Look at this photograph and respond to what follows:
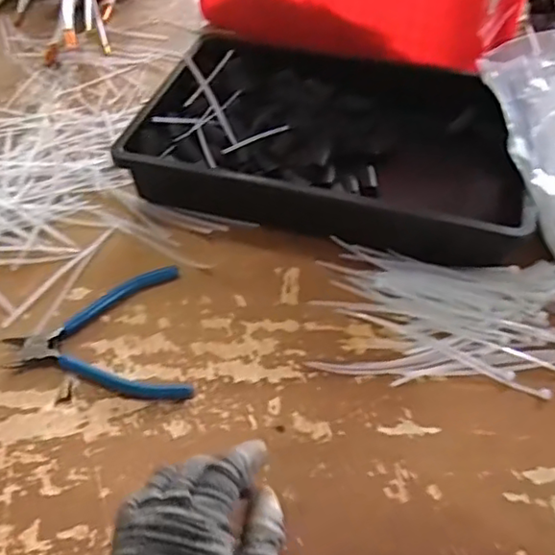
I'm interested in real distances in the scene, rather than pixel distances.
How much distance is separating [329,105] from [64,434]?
0.429 m

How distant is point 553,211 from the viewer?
0.504m

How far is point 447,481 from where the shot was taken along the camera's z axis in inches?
15.92

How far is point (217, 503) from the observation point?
0.312 metres

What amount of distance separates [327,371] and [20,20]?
0.678 metres

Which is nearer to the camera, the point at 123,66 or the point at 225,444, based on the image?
the point at 225,444

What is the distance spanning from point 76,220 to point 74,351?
0.490ft

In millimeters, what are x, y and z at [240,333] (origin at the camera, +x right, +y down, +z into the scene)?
(-30, 45, 485)

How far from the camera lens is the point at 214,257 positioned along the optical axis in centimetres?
53.4

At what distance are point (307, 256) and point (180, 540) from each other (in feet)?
0.936

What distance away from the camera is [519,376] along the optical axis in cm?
45.5

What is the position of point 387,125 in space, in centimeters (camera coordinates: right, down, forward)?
(11.8, -16.3, 64.3)

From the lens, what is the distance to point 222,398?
0.446 metres

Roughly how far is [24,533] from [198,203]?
1.016ft

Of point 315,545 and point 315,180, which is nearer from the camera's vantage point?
point 315,545

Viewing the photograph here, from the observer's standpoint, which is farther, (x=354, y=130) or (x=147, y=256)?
(x=354, y=130)

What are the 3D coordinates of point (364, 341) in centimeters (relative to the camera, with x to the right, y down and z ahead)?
(6.9, 5.1, 47.8)

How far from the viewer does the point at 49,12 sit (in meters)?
0.829

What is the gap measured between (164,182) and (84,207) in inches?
3.37

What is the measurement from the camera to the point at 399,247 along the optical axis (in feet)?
1.719

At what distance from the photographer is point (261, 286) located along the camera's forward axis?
516 millimetres

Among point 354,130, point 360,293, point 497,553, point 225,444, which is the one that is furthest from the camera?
point 354,130

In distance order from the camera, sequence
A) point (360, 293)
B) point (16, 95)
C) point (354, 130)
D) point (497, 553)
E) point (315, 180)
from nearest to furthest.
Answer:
point (497, 553) < point (360, 293) < point (315, 180) < point (354, 130) < point (16, 95)
